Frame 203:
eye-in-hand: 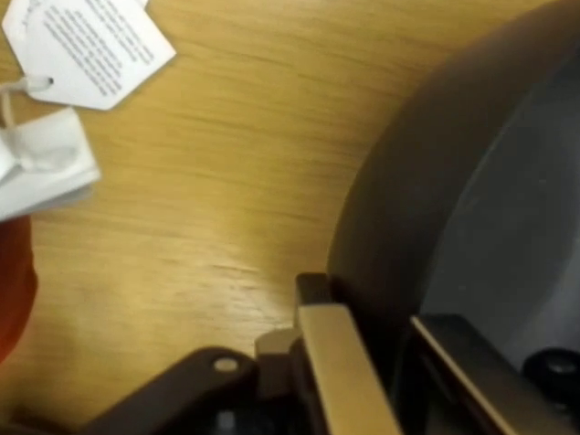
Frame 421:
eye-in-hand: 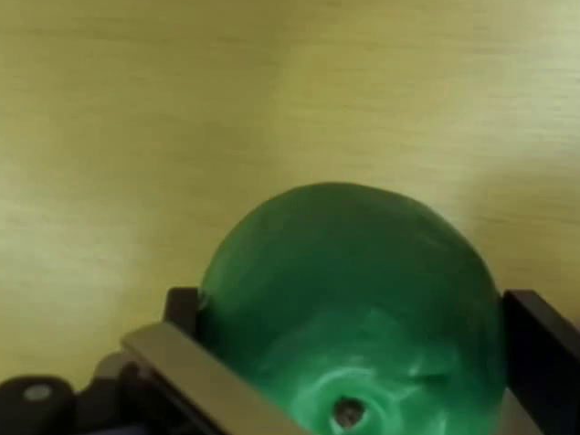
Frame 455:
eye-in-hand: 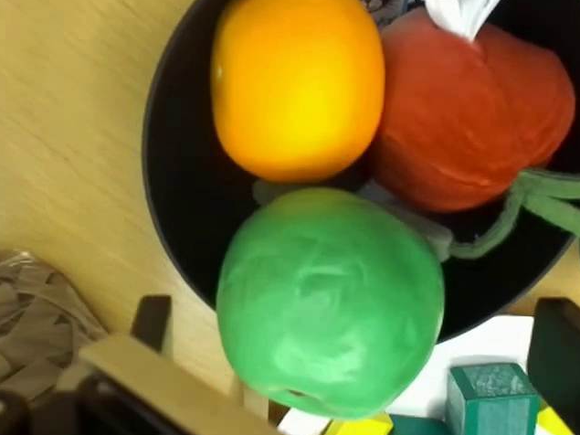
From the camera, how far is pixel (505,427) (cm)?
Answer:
Its depth is about 35.7 cm.
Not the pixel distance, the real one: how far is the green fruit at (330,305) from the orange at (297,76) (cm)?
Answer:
Approximately 7.5 cm.
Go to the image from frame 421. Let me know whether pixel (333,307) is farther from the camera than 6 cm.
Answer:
yes
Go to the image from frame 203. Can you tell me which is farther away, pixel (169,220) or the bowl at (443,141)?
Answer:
Pixel (169,220) is deeper.
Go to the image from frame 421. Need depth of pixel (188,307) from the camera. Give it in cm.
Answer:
Its depth is about 14.5 cm.
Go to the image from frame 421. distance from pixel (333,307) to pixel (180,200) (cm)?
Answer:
I'd say 18.1 cm.
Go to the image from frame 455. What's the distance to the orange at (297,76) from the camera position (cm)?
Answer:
I'd say 22.0 cm.
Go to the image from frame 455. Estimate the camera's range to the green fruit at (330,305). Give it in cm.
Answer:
Somewhere near 20.0 cm.
